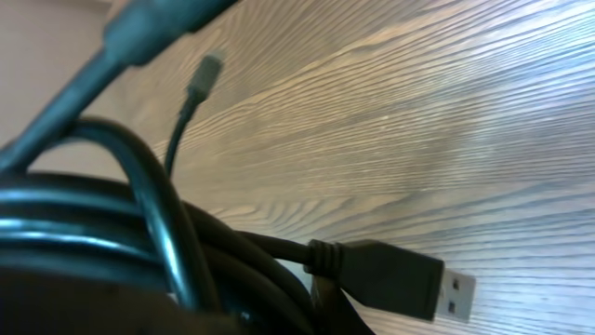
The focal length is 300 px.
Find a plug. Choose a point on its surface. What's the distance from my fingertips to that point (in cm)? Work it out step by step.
Where the fingertips would meet: pixel (294, 276), depth: about 9.5 cm
Plug: pixel (400, 282), depth: about 10.6 cm
Forward = object depth - fingertip depth = 10.6 - 9.5 = 1.1 cm
Right of the fingertips: about 3.7 cm
Down from the fingertips: about 0.6 cm
Total distance = sqrt(forward^2 + right^2 + down^2) = sqrt(1.1^2 + 3.7^2 + 0.6^2) = 3.9 cm
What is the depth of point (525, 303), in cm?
25.2
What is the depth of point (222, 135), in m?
0.512
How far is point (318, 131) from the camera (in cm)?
37.1
